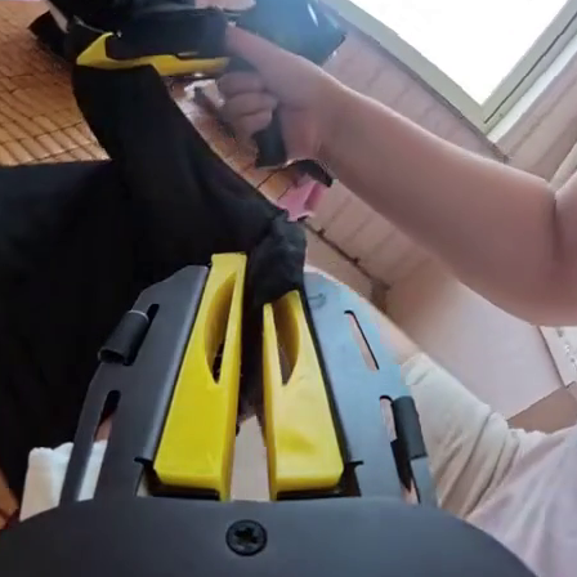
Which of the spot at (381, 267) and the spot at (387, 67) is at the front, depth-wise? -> The spot at (387, 67).
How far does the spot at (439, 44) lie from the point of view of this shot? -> 1.34 m.
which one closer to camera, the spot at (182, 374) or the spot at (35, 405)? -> The spot at (182, 374).
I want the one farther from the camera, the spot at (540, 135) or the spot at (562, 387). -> The spot at (540, 135).
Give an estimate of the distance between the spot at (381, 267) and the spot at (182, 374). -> 1.85 m.
